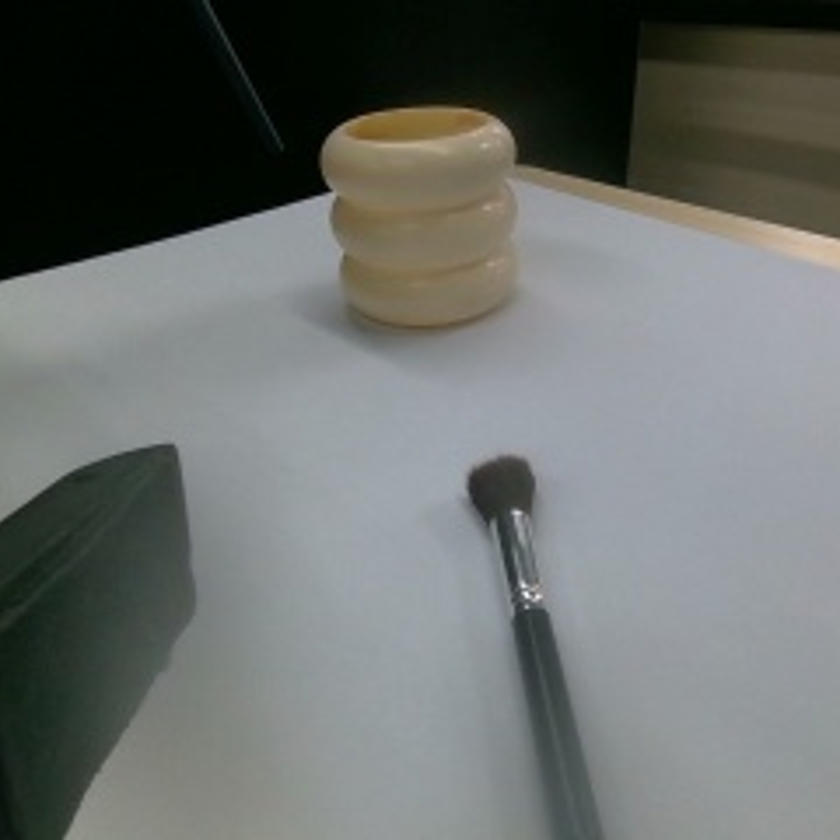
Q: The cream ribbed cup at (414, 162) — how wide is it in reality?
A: approximately 9.6 centimetres
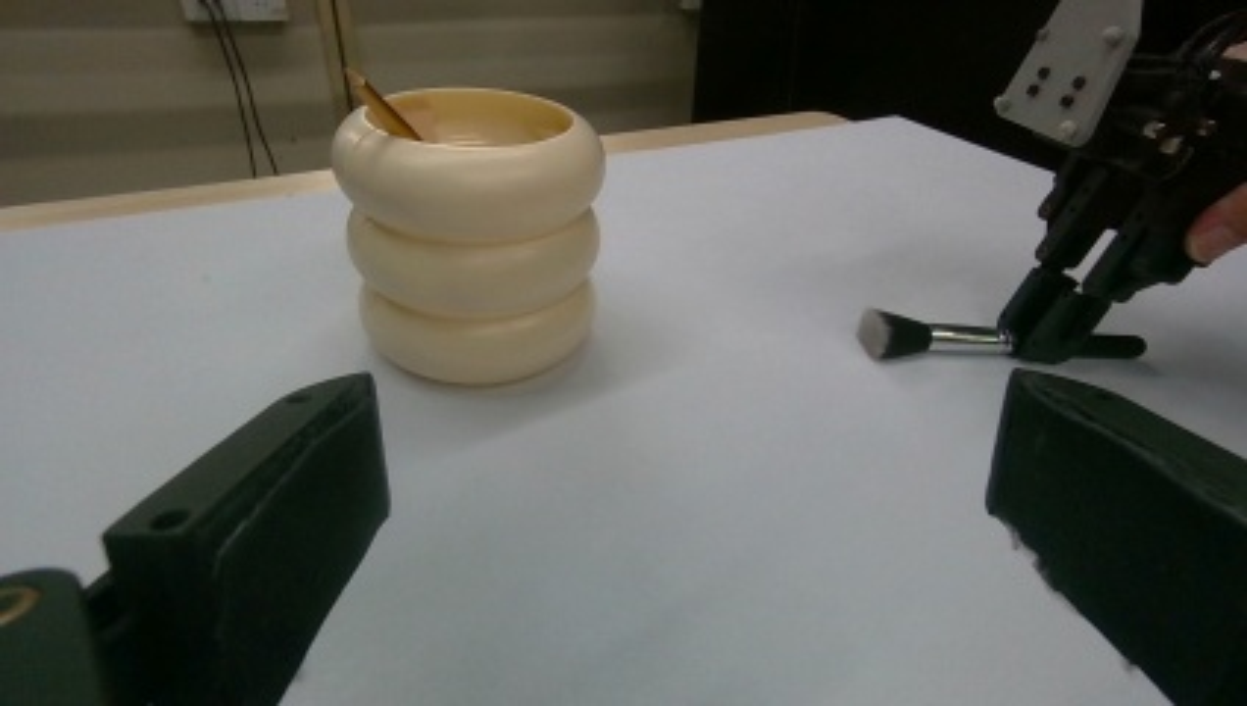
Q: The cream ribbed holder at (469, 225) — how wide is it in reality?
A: approximately 9.6 centimetres
